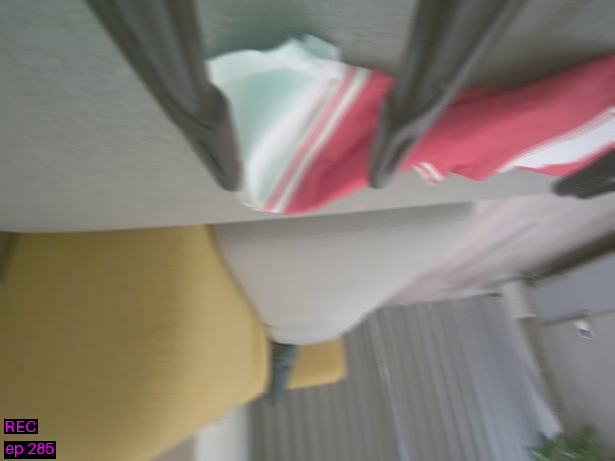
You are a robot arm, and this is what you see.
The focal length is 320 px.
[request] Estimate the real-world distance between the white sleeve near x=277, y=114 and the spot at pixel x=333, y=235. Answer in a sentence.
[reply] The distance is about 1.4 feet.
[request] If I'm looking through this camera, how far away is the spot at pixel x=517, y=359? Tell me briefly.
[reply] Roughly 12.0 feet.
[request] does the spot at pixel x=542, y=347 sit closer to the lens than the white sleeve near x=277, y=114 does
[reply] No
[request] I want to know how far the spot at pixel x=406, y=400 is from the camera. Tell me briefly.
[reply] About 11.4 feet.
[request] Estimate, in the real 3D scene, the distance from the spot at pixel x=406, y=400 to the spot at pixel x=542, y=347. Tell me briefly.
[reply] About 4.8 feet, straight-line.
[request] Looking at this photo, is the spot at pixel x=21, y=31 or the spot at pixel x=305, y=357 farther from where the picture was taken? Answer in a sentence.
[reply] It would be the spot at pixel x=305, y=357.
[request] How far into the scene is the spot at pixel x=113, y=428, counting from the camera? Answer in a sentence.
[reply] Its depth is about 1.4 feet.
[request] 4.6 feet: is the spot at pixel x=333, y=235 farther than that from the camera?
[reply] No
